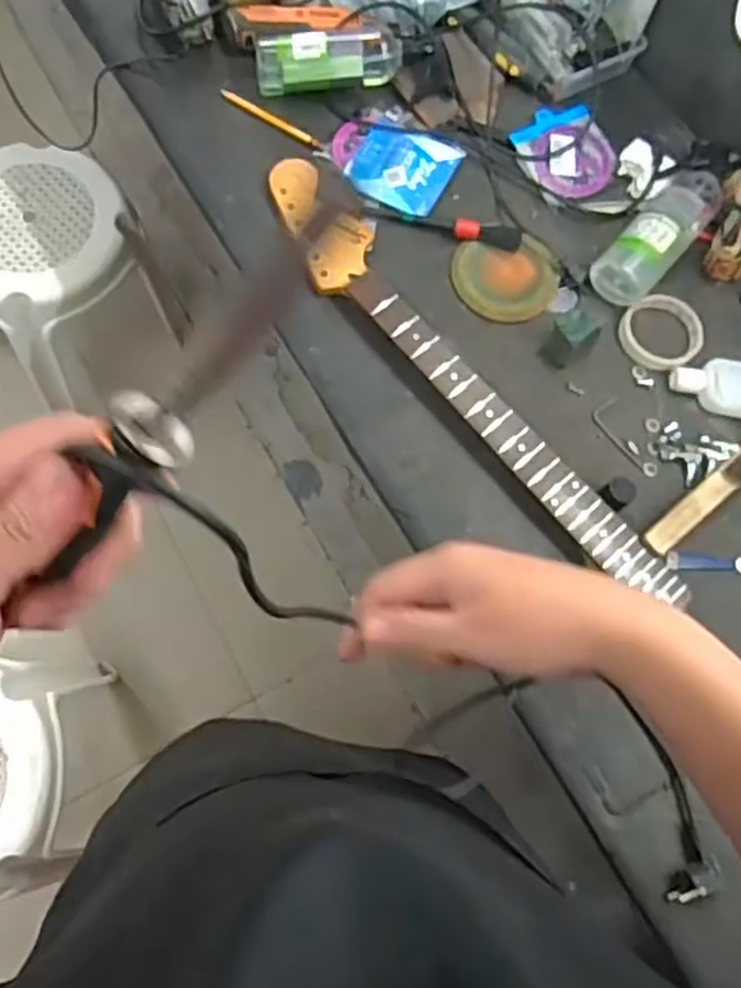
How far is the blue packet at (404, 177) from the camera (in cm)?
96.3
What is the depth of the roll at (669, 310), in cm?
88.7
